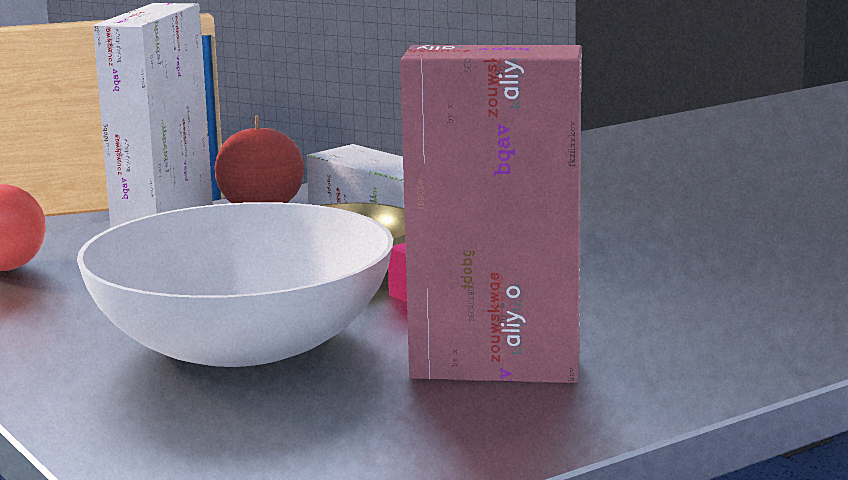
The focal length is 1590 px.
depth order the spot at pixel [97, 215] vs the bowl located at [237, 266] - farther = the spot at pixel [97, 215]
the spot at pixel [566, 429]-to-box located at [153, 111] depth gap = 27.1 cm
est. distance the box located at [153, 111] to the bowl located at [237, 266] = 14.8 cm
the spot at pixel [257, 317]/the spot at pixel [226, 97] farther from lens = the spot at pixel [226, 97]
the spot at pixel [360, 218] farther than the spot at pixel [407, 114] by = 13.5 cm
